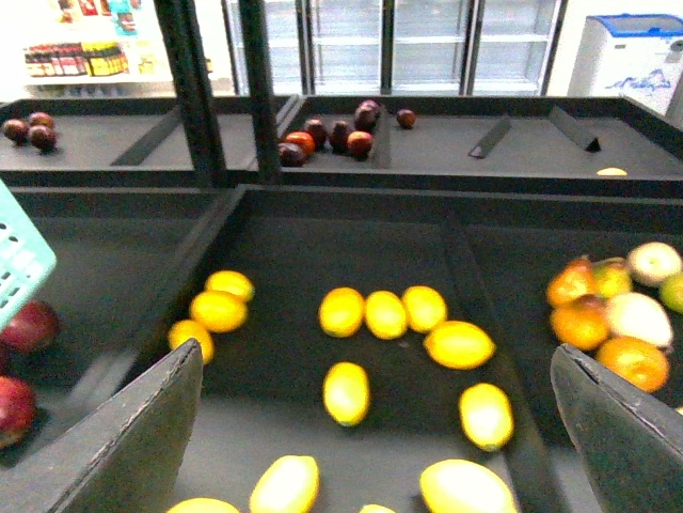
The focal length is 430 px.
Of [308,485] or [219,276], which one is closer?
[308,485]

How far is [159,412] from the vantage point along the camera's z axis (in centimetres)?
7.9

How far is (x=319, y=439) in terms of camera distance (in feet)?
1.73

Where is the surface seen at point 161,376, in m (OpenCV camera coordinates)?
(-0.035, 0.022, 0.082)

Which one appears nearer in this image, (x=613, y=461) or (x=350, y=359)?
(x=613, y=461)

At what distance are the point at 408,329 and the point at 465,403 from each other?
18.2cm

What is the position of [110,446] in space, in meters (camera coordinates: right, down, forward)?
(-0.036, 0.029, 0.066)

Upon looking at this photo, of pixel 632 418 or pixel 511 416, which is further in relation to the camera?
pixel 511 416

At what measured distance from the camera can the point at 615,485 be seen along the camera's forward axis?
8.1 cm

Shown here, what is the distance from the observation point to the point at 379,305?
66.9 cm

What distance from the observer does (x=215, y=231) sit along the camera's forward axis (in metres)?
0.82

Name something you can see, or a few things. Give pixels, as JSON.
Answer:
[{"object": "white cabinet", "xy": [632, 55]}]

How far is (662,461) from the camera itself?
0.230 ft

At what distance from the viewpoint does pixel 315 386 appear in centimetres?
59.7

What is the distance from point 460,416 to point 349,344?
19.6 centimetres

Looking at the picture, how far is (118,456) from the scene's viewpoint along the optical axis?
6.8 cm

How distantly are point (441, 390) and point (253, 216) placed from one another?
588 millimetres

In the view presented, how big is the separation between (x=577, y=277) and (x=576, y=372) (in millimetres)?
658
